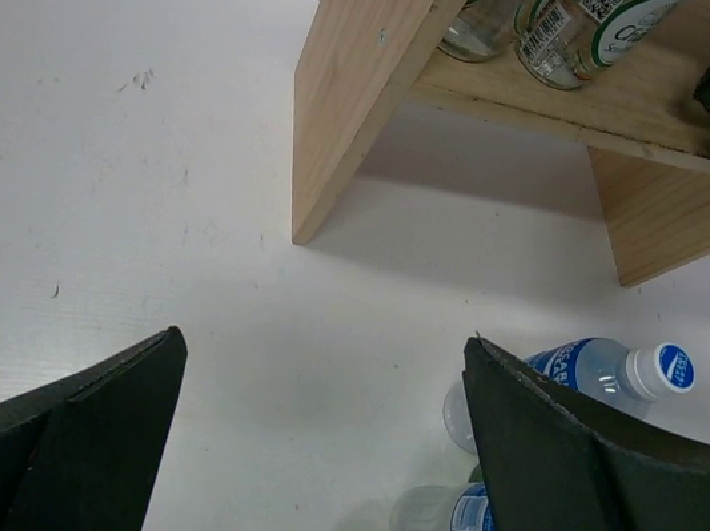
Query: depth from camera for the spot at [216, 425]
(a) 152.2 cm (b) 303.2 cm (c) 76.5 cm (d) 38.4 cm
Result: (d)
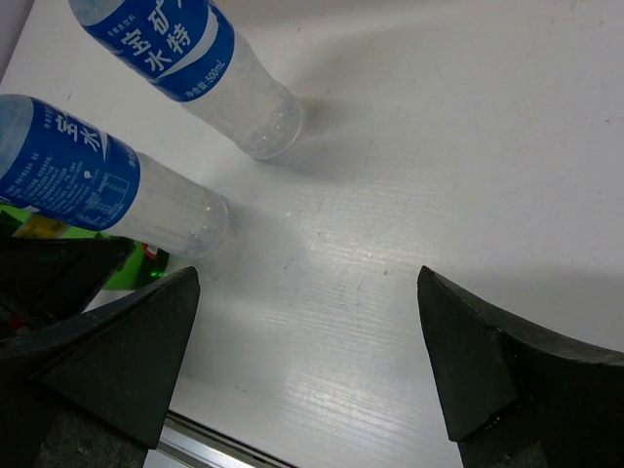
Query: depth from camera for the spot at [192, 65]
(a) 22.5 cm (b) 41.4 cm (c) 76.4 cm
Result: (a)
